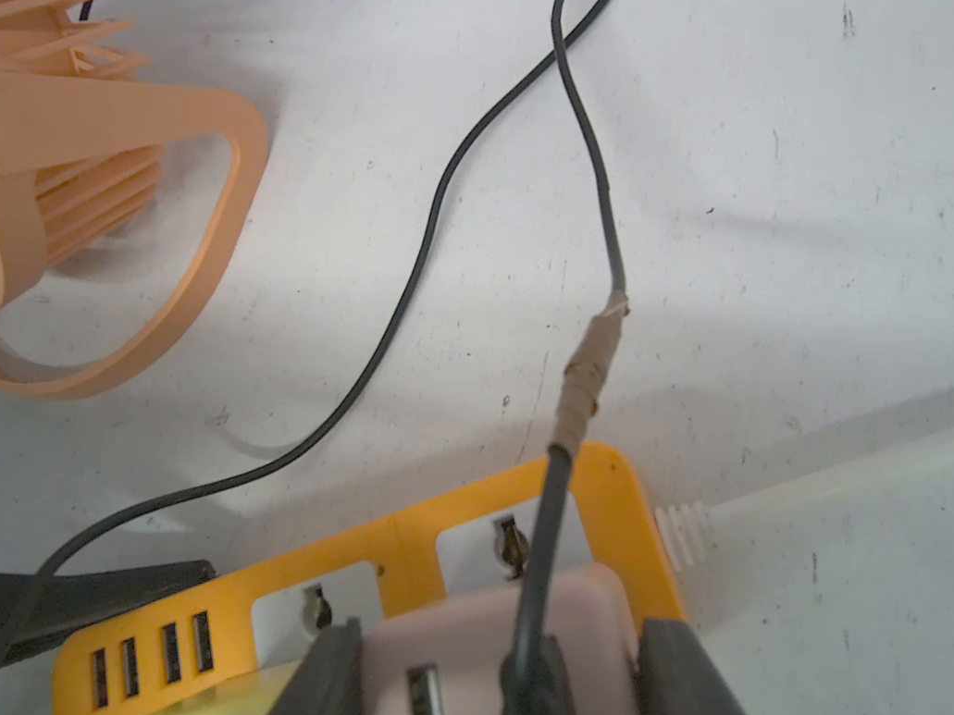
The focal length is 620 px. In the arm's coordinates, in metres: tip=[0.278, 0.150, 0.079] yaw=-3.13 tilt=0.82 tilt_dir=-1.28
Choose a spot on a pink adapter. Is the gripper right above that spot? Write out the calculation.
Pink adapter: at (587, 623)
Going straight down, the gripper lands at: (485, 646)
Offset right in the image: about 0.017 m
Offset up in the image: about 0.006 m
Image right, in the arm's axes = (cos(yaw), sin(yaw)) = (cos(-3.13), sin(-3.13)) = (-1.000, -0.012)
Image up, in the arm's axes = (-sin(yaw), cos(yaw)) = (0.012, -1.000)
Move = offset right * image right + offset up * image up = 0.017 * (-1.000, -0.012) + 0.006 * (0.012, -1.000) = (-0.017, -0.006) m
New position = tip + move = (0.278, 0.150) + (-0.017, -0.006) = (0.261, 0.144) m
Length of the move = sqrt((-0.017)^2 + (-0.006)^2) = 0.018 m
Lined up (within 0.02 m)? 0.018 < 0.02, so yes
